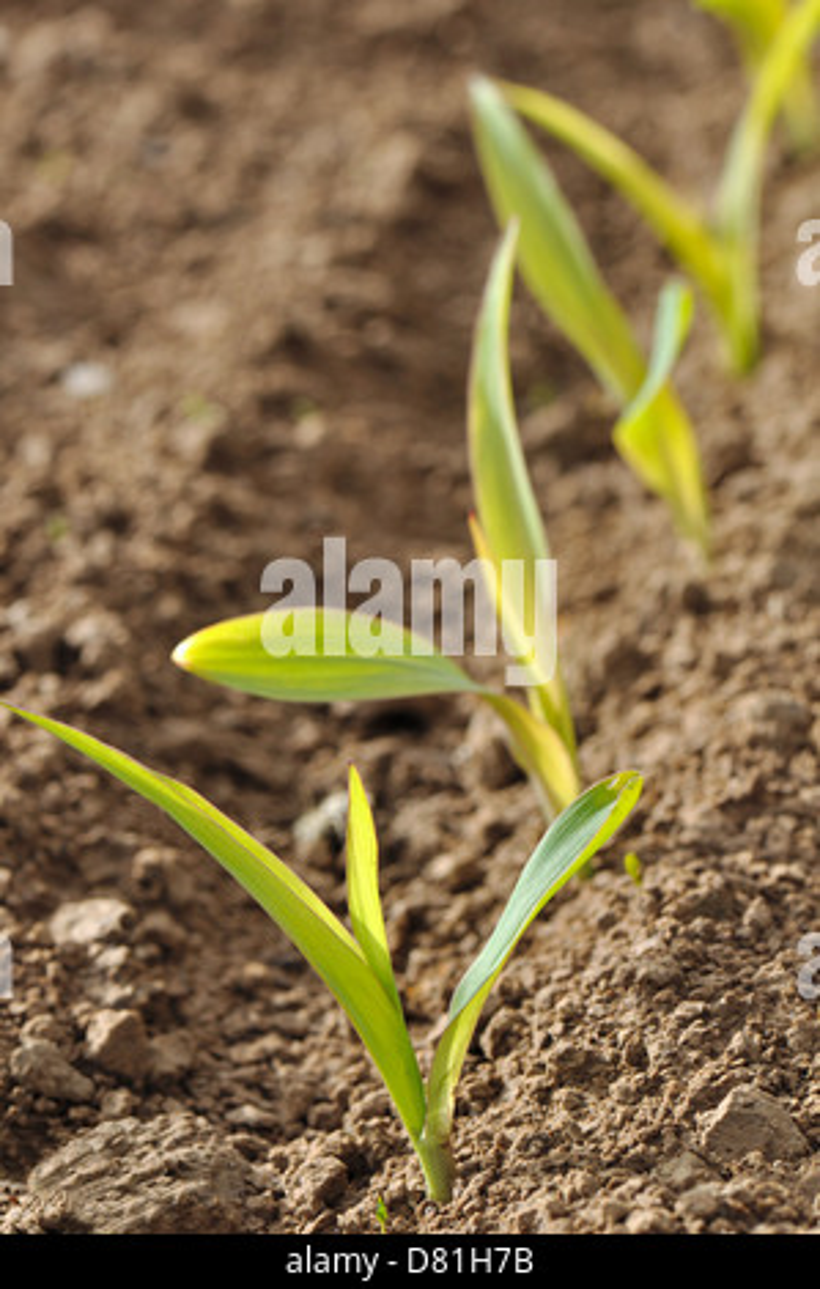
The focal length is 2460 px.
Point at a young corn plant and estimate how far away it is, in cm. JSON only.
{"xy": [399, 651], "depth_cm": 46.9}
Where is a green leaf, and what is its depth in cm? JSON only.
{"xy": [508, 492], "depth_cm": 50.9}
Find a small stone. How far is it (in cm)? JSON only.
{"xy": [143, 1180], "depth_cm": 45.3}
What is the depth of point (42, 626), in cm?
57.4
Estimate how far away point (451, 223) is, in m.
0.760
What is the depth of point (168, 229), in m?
0.742
